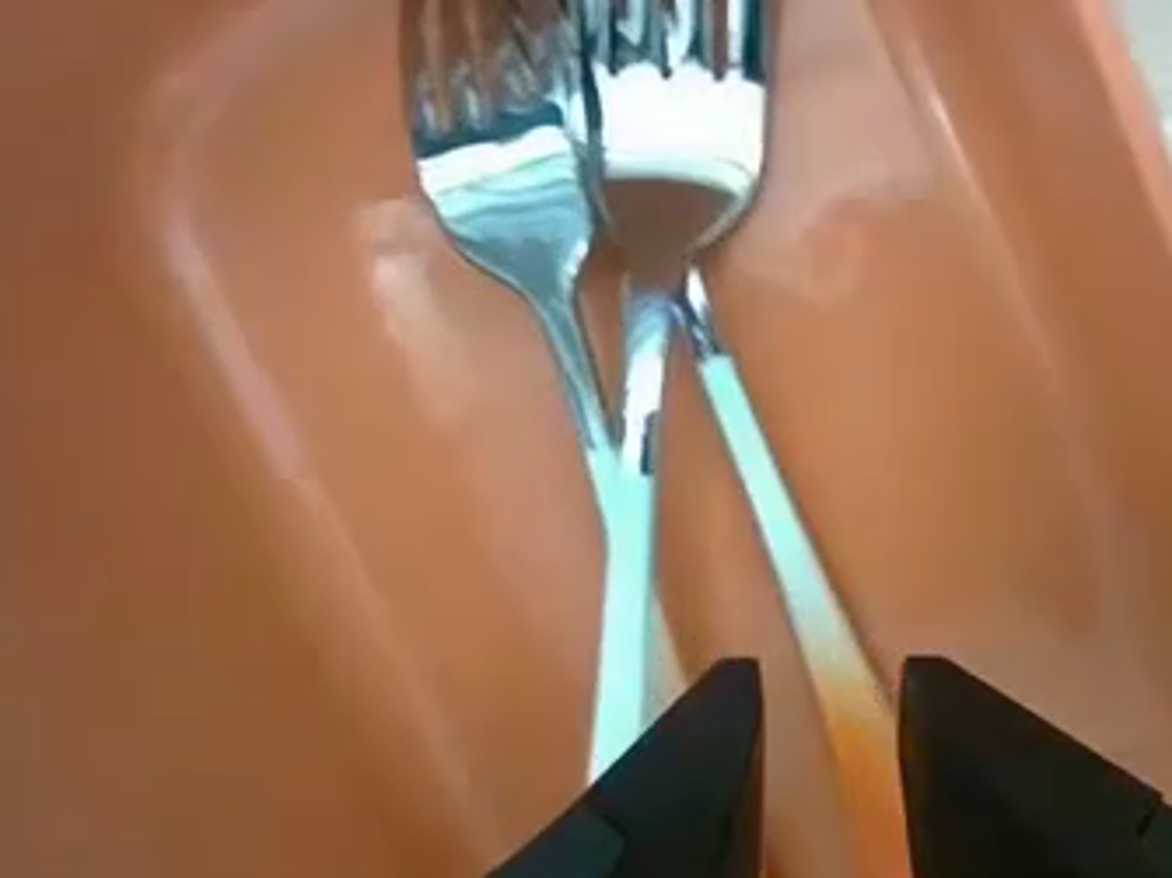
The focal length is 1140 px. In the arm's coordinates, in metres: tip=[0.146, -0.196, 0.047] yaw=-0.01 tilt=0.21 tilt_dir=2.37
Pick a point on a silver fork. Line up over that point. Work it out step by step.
Silver fork: pixel (488, 57)
Where the gripper would land: (854, 552)
Error right in the image ≈ -0.048 m
Error up in the image ≈ 0.068 m
Image right, in the arm's axes = (cos(yaw), sin(yaw)) = (cos(-0.01), sin(-0.01)) = (1.000, -0.010)
Image up, in the arm's axes = (-sin(yaw), cos(yaw)) = (0.010, 1.000)
Move = error right × image right + error up × image up = -0.048 × (1.000, -0.010) + 0.068 × (0.010, 1.000) = (-0.047, 0.068) m
Target = tip + move = (0.146, -0.196) + (-0.047, 0.068) = (0.099, -0.128) m
Distance to move = √((-0.047)² + 0.068²) = 0.083 m
Lined up already (within 0.02 m)? 0.083 ≥ 0.02, so no
